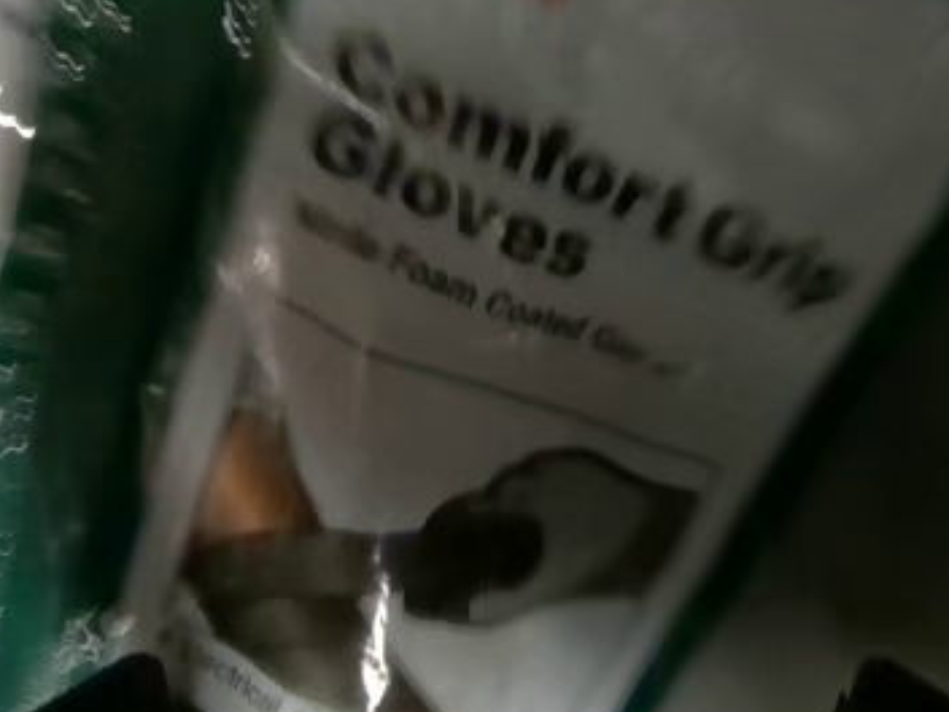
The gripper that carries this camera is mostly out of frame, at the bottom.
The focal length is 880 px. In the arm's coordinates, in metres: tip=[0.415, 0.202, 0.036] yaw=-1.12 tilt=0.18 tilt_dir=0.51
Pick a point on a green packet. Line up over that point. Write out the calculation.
Green packet: pixel (510, 182)
Spot straight below the gripper: (488, 661)
Gap right in the picture ~ 0.002 m
Gap up in the picture ~ 0.055 m
Picture right, in the arm's axes = (cos(yaw), sin(yaw)) = (cos(-1.12), sin(-1.12)) = (0.436, -0.900)
Picture up, in the arm's axes = (-sin(yaw), cos(yaw)) = (0.900, 0.436)
Move = gap right * picture right + gap up * picture up = 0.002 * (0.436, -0.900) + 0.055 * (0.900, 0.436) = (0.050, 0.022) m
Goal = tip + move = (0.415, 0.202) + (0.050, 0.022) = (0.465, 0.224) m
Distance to move = sqrt(0.050**2 + 0.022**2) = 0.055 m
Lined up before the move (within 0.02 m)? 0.055 >= 0.02, so no
